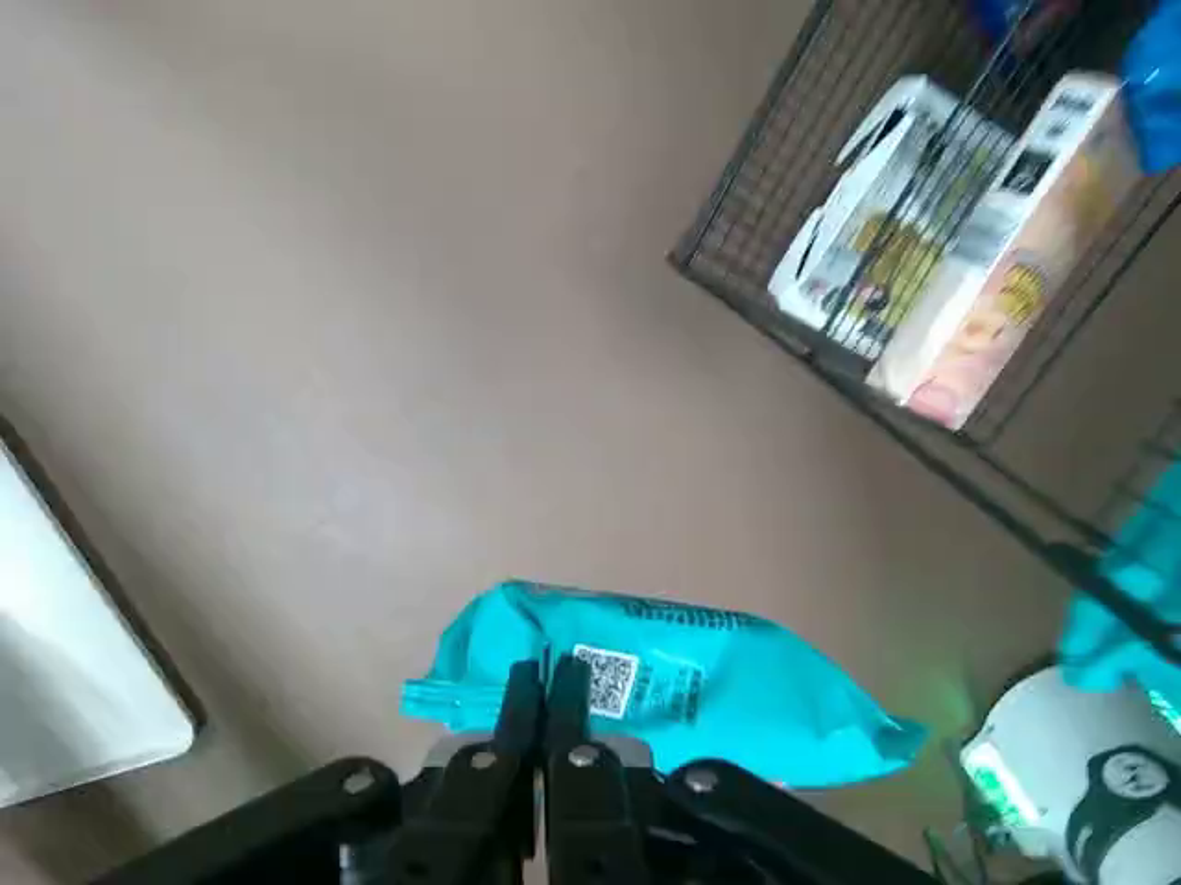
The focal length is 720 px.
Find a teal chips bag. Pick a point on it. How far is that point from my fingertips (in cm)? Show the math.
Where the fingertips would meet: pixel (553, 695), depth ~ 15.6 cm
Teal chips bag: pixel (702, 677), depth ~ 16.3 cm
Ahead = object depth - fingertip depth = 16.3 - 15.6 = 0.7 cm
Right of the fingertips ~ 3.3 cm
Down from the fingertips ~ -0.2 cm
Total distance = sqrt(ahead**2 + right**2 + down**2) = sqrt(0.7**2 + 3.3**2 + (-0.2)**2) = 3.4 cm
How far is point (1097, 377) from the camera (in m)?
0.538
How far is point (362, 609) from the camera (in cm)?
63.0
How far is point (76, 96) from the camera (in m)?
0.485
